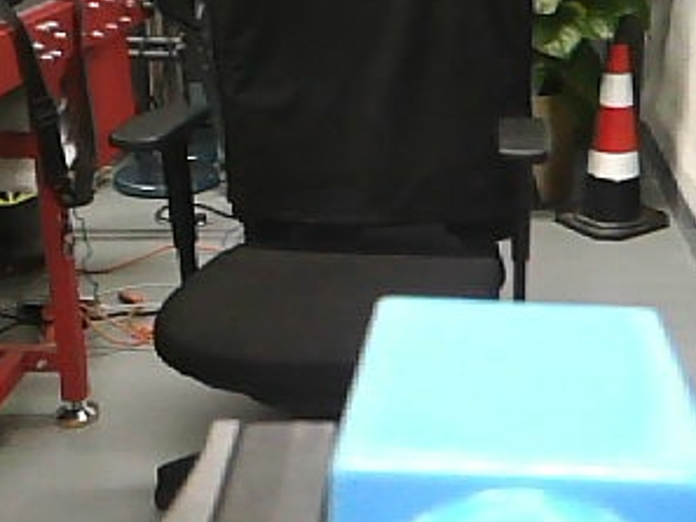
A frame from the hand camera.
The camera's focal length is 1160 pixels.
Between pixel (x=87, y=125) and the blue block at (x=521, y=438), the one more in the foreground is the blue block at (x=521, y=438).
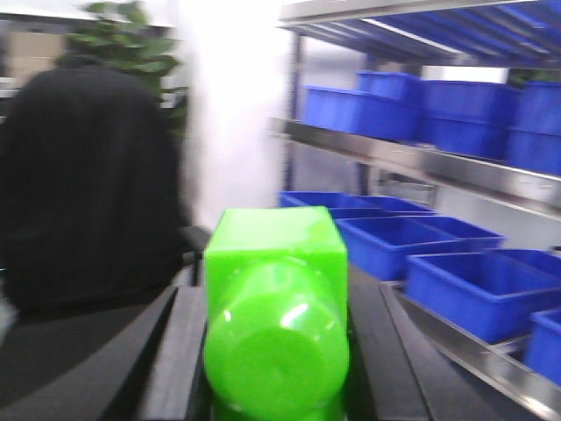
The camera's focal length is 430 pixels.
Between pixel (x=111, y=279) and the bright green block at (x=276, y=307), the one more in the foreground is the bright green block at (x=276, y=307).
